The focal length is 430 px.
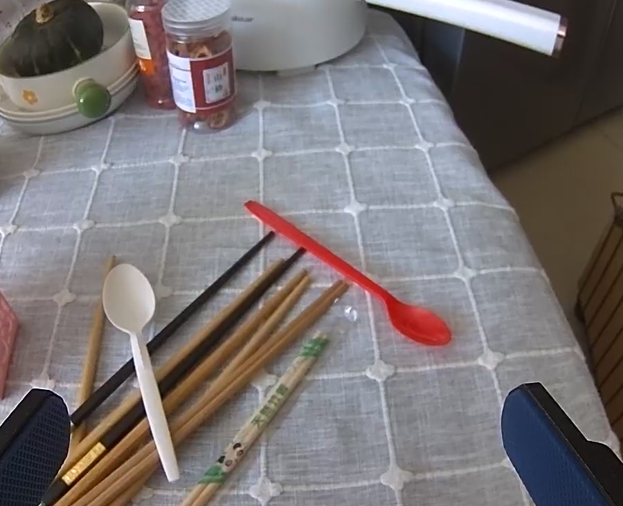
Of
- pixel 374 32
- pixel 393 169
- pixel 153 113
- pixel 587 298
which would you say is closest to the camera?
pixel 393 169

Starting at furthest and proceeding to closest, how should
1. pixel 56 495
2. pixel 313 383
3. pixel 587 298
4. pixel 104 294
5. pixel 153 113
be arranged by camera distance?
1. pixel 587 298
2. pixel 153 113
3. pixel 104 294
4. pixel 313 383
5. pixel 56 495

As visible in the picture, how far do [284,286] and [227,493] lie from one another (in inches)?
5.72

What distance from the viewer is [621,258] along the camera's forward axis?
54.6 centimetres

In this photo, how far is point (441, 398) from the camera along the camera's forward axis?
11.57 inches

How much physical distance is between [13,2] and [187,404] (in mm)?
566

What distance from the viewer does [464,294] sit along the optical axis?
13.59 inches

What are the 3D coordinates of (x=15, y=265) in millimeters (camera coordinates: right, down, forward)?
(-234, 11, 356)

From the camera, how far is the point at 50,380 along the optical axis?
0.294 metres

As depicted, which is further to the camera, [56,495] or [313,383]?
[313,383]

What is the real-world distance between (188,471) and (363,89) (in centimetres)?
39.7

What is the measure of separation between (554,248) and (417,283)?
54.2 cm

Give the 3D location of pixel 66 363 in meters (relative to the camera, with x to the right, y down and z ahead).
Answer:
(-0.162, 0.075, 0.305)

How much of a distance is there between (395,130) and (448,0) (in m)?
0.143

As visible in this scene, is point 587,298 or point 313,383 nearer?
point 313,383

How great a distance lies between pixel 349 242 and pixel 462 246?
8.6 centimetres

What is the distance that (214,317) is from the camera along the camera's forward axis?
1.065ft

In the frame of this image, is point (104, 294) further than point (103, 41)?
No

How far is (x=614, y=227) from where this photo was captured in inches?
22.55

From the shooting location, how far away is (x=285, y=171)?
425 mm

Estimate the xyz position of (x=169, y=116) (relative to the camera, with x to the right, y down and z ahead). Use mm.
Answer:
(-139, -134, 475)

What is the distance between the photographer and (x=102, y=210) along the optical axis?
394mm

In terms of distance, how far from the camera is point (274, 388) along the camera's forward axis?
295mm
